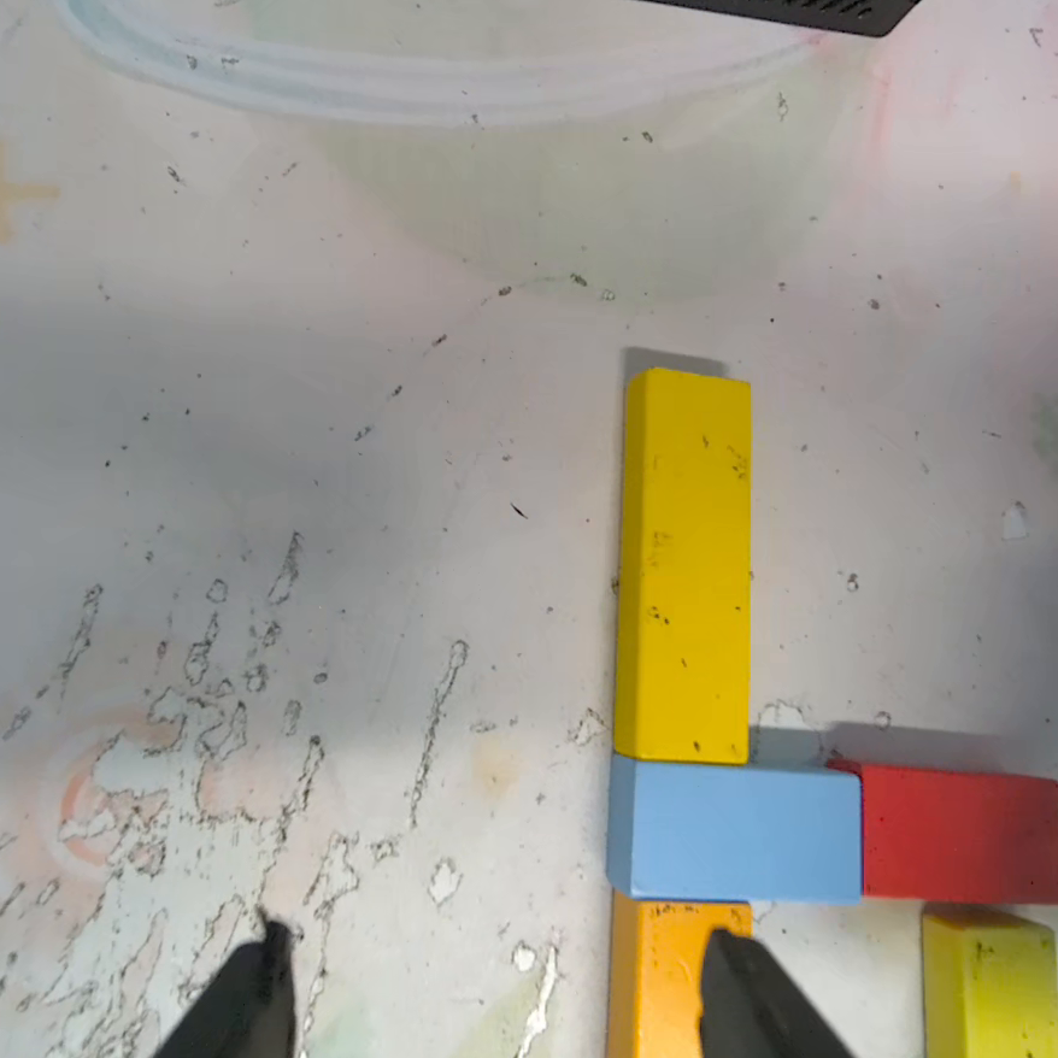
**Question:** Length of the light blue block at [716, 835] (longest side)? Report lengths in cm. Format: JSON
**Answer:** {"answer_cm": 6.2}

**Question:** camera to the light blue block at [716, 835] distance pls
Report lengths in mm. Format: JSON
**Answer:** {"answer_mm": 189}

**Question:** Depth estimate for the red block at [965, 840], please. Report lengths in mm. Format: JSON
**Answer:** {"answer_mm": 204}

